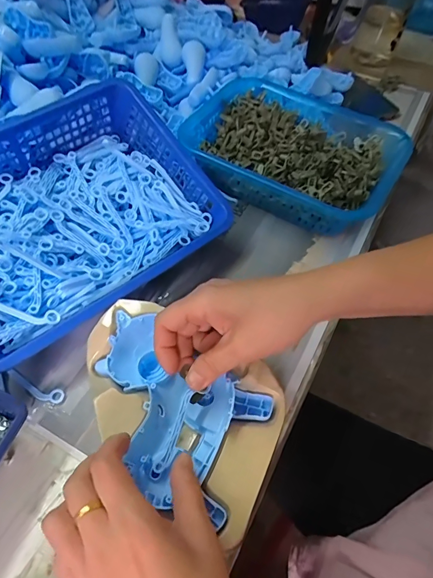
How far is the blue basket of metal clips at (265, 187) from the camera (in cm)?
47.8
